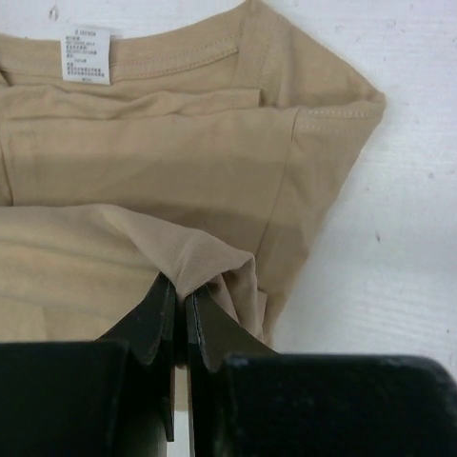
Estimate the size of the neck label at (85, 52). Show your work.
True size ≈ 3.2 cm
Opposite edges: (85, 28), (85, 82)
Apparent size = 82 − 28 = 54 px
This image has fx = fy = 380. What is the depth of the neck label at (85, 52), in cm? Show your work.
Depth = focal length × true size / apparent size = 380 × 3.2 / 54 = 22.5 cm
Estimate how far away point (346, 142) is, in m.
0.193
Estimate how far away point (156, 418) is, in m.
0.060
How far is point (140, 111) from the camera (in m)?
0.228
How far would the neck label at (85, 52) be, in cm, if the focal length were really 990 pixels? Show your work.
Depth = focal length × true size / apparent size = 990 × 3.2 / 54 = 58.7 cm
